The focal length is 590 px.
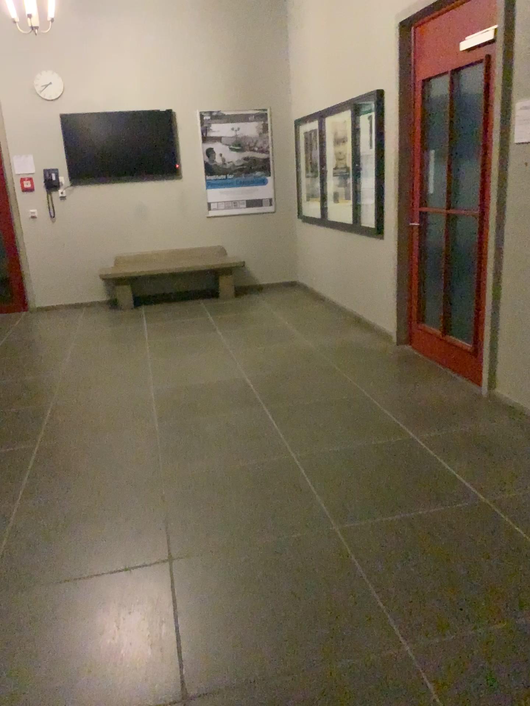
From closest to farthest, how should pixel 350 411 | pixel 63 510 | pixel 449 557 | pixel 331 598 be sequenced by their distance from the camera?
pixel 331 598 < pixel 449 557 < pixel 63 510 < pixel 350 411

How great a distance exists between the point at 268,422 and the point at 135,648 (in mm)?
1773

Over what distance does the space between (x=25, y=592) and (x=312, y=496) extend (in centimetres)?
124

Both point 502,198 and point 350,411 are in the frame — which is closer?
point 502,198

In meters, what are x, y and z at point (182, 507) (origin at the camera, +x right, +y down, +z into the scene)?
(-0.37, 0.74, 2.68)

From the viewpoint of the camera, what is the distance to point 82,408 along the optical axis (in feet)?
12.9

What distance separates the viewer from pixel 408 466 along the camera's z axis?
2906 mm

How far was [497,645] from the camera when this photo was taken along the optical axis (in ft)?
5.94

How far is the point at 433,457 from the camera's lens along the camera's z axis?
297 centimetres

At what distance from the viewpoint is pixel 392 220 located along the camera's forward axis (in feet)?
15.5

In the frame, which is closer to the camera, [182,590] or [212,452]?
[182,590]

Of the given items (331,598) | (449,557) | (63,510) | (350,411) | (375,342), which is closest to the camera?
(331,598)

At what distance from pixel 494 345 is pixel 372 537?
5.57ft

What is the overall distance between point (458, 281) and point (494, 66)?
133cm

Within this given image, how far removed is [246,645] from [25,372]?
356cm

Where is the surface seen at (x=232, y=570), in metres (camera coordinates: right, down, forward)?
(-0.12, 0.86, 2.23)

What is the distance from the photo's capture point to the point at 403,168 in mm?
4484

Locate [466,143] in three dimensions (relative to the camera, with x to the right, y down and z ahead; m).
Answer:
(1.26, -1.26, 3.67)

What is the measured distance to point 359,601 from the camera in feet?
6.65

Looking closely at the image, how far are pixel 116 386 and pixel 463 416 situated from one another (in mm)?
2424

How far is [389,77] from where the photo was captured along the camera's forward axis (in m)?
4.66

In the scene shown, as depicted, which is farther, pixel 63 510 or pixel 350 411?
pixel 350 411

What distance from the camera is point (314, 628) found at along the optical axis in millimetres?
1924
